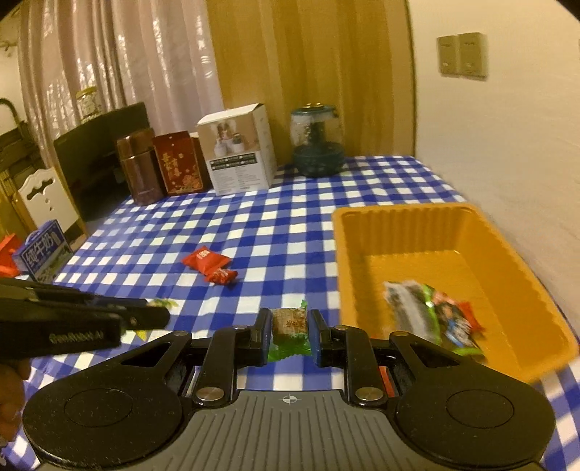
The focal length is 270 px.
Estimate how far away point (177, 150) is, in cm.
58.8
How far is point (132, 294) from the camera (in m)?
0.369
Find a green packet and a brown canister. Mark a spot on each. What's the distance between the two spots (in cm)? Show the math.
Green packet: at (289, 341), depth ≈ 12.6 cm
Brown canister: at (137, 157), depth ≈ 58.2 cm
Difference across the image ≈ 46.8 cm
Depth difference = 58.2 - 12.6 = 45.6 cm
Straight-line distance = sqrt(difference across the image^2 + depth difference^2) = sqrt(46.8^2 + 45.6^2) = 65.3 cm
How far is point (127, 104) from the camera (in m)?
1.283
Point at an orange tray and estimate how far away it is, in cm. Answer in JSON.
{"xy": [446, 246], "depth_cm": 34.4}
